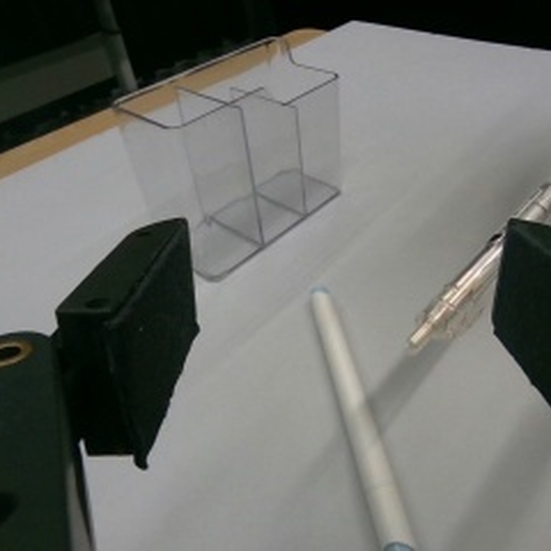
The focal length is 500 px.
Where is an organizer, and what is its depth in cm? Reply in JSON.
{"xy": [230, 132], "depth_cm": 26.4}
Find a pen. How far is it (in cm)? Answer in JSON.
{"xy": [453, 311], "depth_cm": 16.4}
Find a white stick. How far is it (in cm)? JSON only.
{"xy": [375, 474], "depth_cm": 19.6}
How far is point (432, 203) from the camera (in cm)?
35.0
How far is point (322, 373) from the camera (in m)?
0.25
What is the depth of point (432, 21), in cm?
95.0
